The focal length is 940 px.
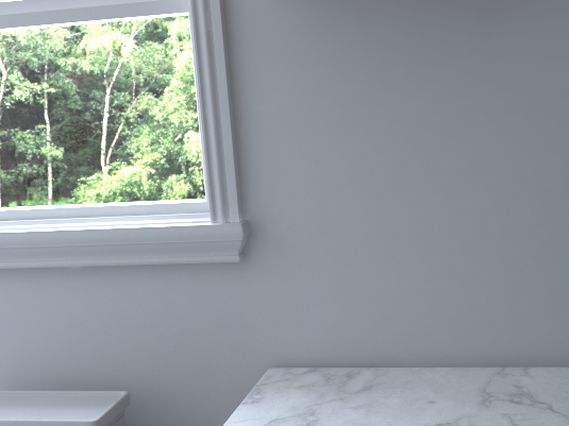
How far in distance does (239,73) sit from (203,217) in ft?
1.21

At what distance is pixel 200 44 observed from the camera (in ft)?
7.26

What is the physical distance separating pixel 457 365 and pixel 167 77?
41.5 ft

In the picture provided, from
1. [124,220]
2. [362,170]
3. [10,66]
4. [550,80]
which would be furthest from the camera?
[10,66]

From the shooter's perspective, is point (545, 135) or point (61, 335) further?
point (61, 335)

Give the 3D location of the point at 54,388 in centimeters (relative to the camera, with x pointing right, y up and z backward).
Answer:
(-60, -46, -249)

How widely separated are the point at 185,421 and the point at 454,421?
0.80 metres

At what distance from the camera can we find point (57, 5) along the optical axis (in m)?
2.38

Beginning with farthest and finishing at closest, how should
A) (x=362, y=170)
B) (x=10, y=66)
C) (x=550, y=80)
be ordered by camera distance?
(x=10, y=66), (x=362, y=170), (x=550, y=80)

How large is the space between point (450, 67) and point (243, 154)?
53 cm

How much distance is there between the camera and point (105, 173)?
1437 centimetres

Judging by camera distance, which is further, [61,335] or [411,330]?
[61,335]

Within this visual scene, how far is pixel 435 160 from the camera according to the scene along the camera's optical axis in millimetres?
2141

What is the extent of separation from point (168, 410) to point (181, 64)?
488 inches

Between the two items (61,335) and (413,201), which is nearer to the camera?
(413,201)

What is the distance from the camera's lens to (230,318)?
2.34 meters

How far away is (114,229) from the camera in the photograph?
232 centimetres

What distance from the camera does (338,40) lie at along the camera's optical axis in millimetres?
2150

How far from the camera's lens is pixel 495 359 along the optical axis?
219 centimetres

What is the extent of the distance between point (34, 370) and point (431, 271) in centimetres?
108

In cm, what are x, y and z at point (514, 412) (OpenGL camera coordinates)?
(47, -40, -190)

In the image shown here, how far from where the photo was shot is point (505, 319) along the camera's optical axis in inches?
85.1

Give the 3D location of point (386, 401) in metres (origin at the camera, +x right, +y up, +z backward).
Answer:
(0.22, -0.40, -2.02)
